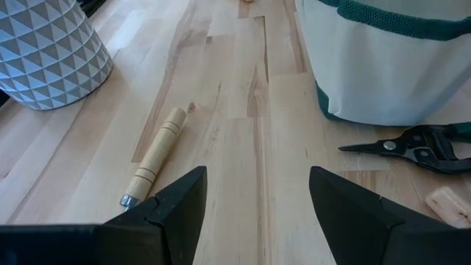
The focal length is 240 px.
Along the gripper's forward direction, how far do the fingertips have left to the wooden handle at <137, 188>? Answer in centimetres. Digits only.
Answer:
6.4
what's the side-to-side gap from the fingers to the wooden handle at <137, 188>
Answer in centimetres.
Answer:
left 8.9
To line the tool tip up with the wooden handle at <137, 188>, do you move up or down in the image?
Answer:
down
